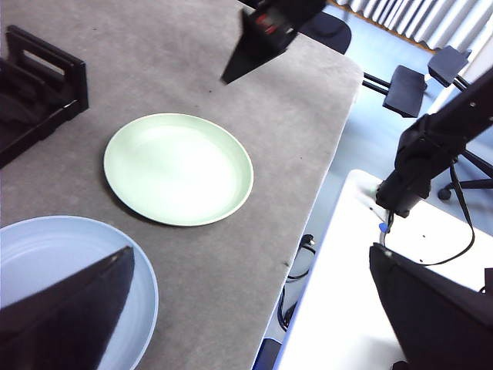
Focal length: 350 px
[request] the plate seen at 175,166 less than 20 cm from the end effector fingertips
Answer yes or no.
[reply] no
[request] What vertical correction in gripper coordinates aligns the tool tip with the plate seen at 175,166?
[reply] down by 7.8 cm
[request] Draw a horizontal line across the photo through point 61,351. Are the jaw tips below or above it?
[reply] above
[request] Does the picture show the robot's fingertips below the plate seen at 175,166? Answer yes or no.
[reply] yes
